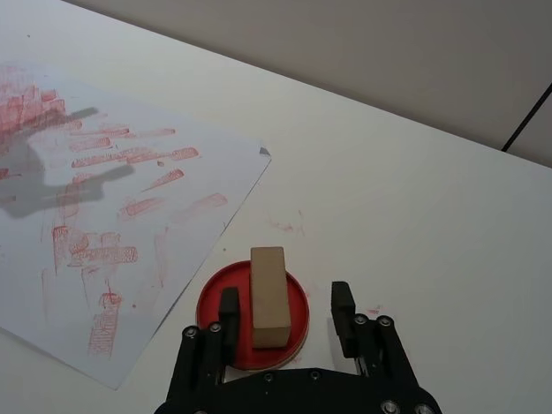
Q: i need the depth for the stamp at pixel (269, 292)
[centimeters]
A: 17.7 centimeters
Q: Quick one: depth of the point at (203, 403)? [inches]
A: 4.0 inches
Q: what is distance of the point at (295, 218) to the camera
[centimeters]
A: 26.1 centimeters
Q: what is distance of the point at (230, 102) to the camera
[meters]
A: 0.338 meters
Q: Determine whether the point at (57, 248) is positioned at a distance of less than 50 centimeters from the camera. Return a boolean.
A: true
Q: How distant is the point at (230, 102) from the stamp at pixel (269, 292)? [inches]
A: 8.7 inches
